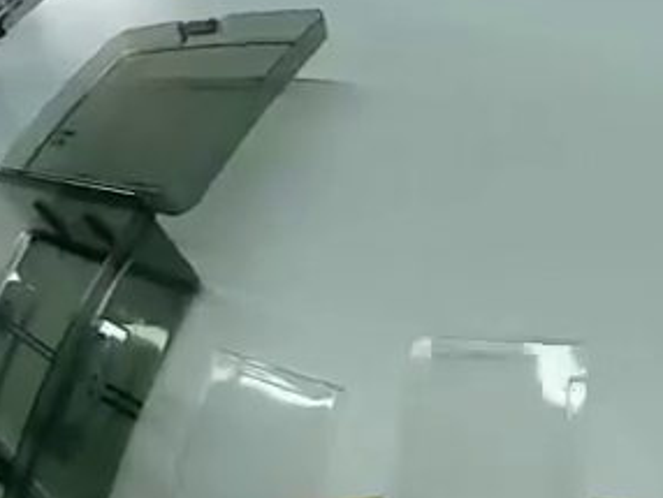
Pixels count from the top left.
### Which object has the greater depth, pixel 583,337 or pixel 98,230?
Pixel 98,230 sits farther back.

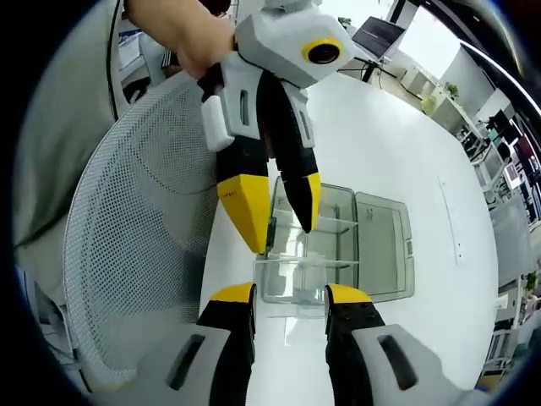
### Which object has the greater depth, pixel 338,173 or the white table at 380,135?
The white table at 380,135 sits farther back.

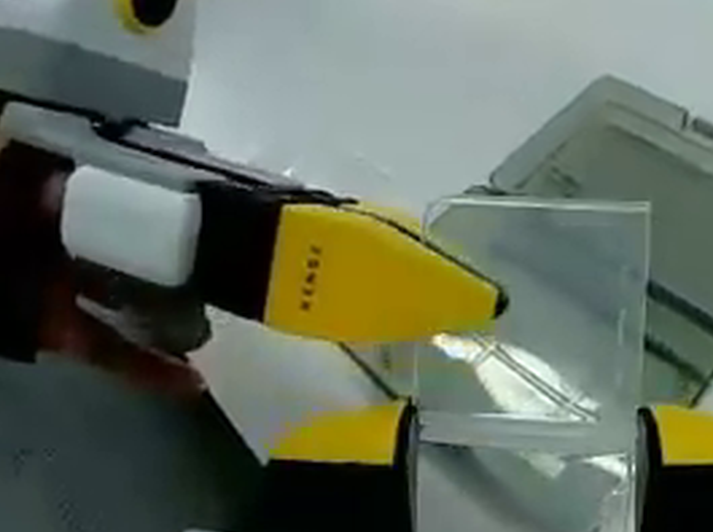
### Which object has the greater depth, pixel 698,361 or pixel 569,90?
Pixel 569,90 sits farther back.

